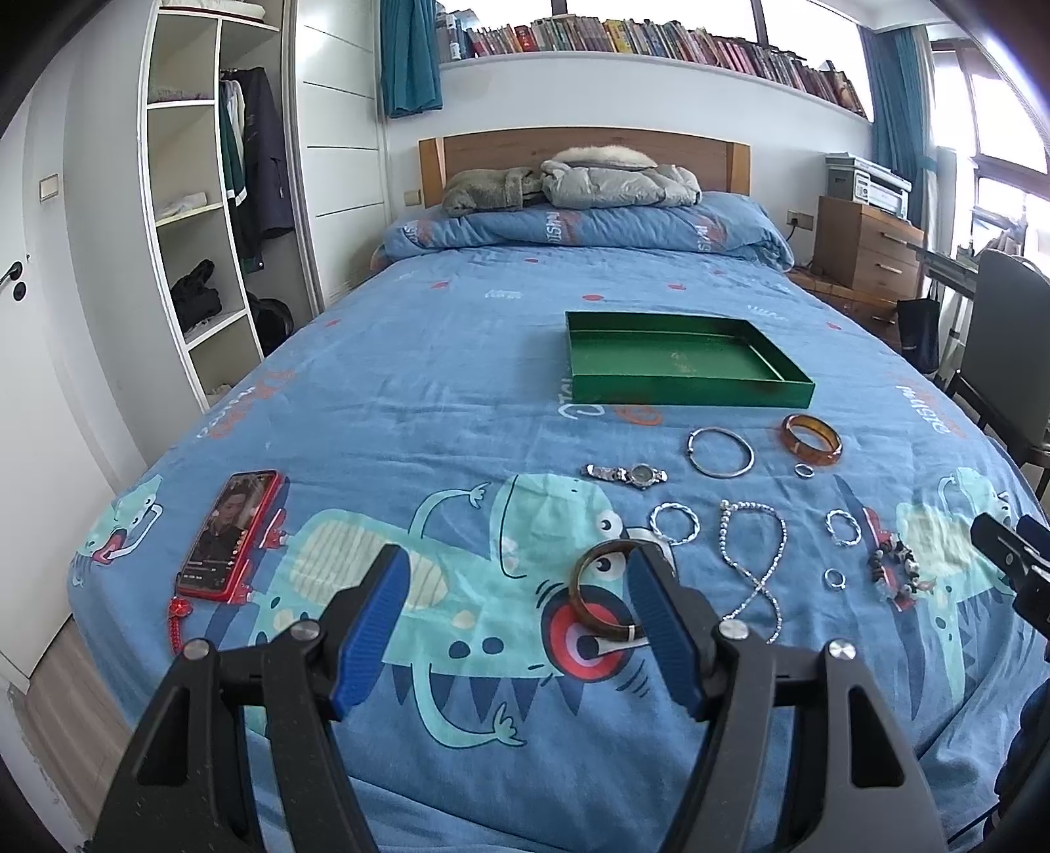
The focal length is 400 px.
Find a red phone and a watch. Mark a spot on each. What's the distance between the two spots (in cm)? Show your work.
Red phone: at (231, 540), depth ≈ 30.0 cm
Watch: at (643, 475), depth ≈ 33.5 cm
Offset in the image plane ≈ 38.3 cm
Depth offset = 33.5 - 30.0 = 3.5 cm
Distance = √(offset in the image plane² + depth offset²) = √(38.3² + 3.5²) = 38.5 cm
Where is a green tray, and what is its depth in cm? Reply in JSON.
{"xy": [672, 359], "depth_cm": 50.3}
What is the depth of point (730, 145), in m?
1.29
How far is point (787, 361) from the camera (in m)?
0.44
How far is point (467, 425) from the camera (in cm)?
40.7
